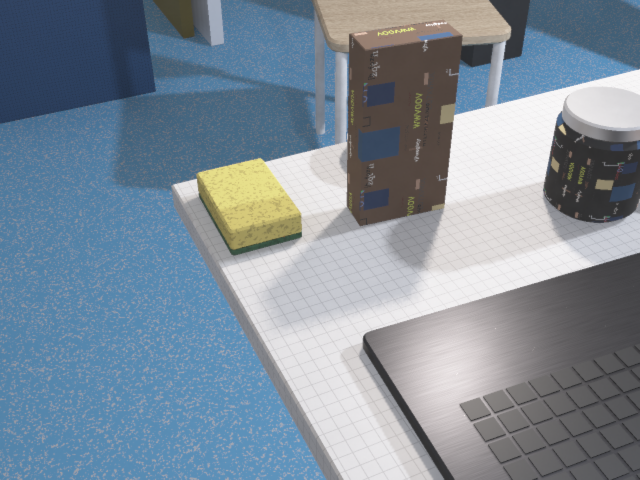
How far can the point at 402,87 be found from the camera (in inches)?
26.65

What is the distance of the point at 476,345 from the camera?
0.610 m

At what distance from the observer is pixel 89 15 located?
2.399 meters

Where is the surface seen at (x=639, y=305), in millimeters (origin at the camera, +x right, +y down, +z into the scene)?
(258, 53, 645)

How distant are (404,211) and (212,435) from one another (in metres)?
0.897

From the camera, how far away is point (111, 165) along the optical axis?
7.462 feet

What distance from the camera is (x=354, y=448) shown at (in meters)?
0.550

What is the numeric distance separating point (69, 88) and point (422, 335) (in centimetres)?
213.9

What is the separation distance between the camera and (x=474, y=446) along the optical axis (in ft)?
1.757

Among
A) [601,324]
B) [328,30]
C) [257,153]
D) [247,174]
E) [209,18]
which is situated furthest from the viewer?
[209,18]

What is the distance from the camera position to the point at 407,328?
2.053 ft

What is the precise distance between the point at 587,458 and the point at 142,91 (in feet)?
7.554

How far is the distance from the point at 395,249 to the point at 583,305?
170 mm

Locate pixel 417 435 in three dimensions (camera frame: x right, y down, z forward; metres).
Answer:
(0.068, 0.136, 0.554)

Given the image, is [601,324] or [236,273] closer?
[601,324]

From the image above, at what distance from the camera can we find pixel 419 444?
1.810ft

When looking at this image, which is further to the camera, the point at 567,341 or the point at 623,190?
the point at 623,190
